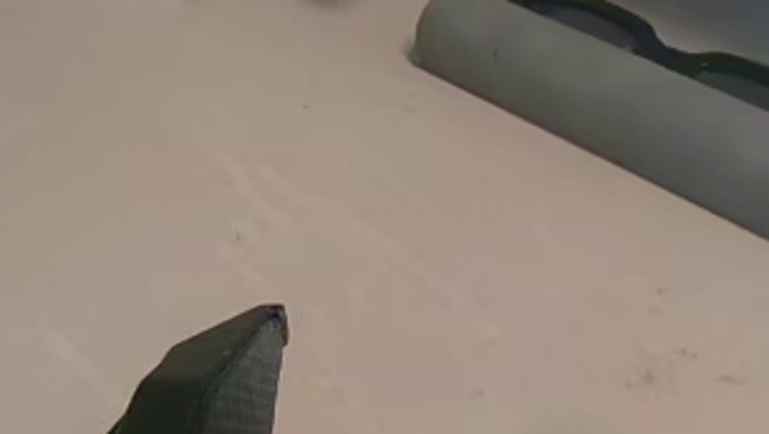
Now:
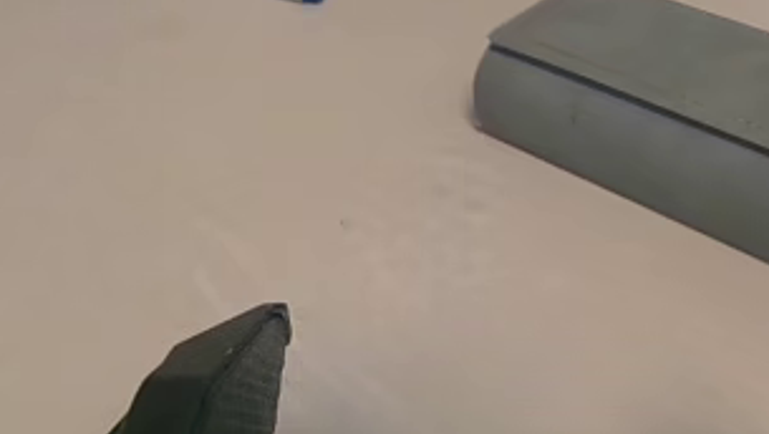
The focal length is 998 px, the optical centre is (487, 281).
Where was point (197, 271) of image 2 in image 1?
[191, 124]
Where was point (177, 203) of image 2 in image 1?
[171, 79]
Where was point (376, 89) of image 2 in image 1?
[334, 29]
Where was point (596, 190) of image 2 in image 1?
[507, 115]
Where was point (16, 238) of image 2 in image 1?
[33, 84]
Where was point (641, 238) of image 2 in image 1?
[540, 147]
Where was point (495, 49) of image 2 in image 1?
out of view
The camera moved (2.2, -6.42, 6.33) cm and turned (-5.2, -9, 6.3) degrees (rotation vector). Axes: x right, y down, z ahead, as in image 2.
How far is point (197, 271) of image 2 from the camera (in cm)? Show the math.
In image 1: (191, 124)
Lens distortion: small
Without the rotation = (191, 124) rotated by (5.2, 9, -6.3) degrees = (332, 61)
Disparity in y = 61 - 271 = -210 px
Pixels from centre = 61 - 281 = -220 px
Depth = (focal length * move down - pixels from centre * move ahead) / disparity = (998 * (-6.42) - (-220) * 6.33) / (-210) = (-6407.16 - (-1392.6)) / (-210) = -5014.56 / (-210) = 23.9 cm
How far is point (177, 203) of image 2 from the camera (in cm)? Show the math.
In image 1: (171, 79)
Lens distortion: small
Without the rotation = (171, 79) rotated by (5.2, 9, -6.3) degrees = (307, 20)
Disparity in y = 20 - 203 = -183 px
Pixels from centre = 20 - 281 = -261 px
Depth = (focal length * move down - pixels from centre * move ahead) / disparity = (998 * (-6.42) - (-261) * 6.33) / (-183) = (-6407.16 - (-1652.13)) / (-183) = -4755.03 / (-183) = 26.0 cm
